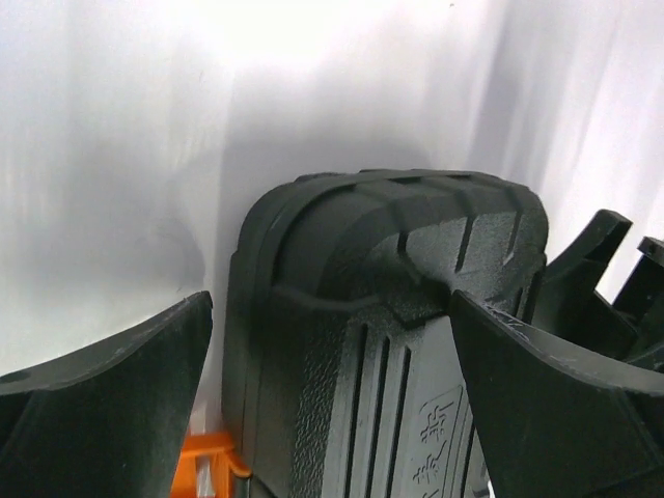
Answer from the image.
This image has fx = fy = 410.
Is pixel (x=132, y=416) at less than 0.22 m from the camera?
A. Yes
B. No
A.
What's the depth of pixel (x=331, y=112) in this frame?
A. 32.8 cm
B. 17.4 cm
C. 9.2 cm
B.
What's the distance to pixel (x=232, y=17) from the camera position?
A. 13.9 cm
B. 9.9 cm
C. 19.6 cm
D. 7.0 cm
A.
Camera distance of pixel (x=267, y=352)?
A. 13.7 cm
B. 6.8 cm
A.
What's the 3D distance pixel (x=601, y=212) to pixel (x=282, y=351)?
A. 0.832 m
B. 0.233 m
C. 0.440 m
B.
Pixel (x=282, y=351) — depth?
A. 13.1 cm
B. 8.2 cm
A.
